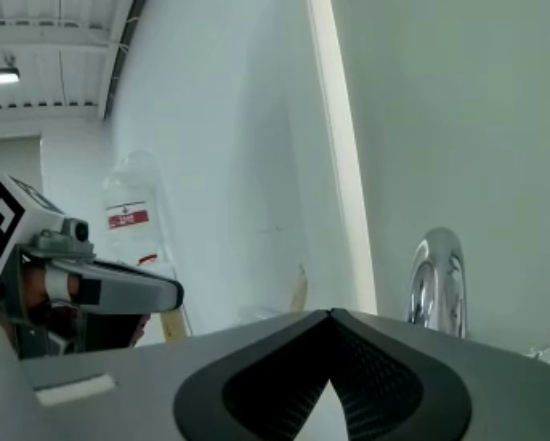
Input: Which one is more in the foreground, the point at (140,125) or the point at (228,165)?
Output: the point at (228,165)
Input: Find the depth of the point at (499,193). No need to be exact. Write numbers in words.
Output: eleven inches
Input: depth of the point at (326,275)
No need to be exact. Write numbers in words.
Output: eighteen inches
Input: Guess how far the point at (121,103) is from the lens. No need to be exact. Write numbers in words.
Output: eighty-seven inches
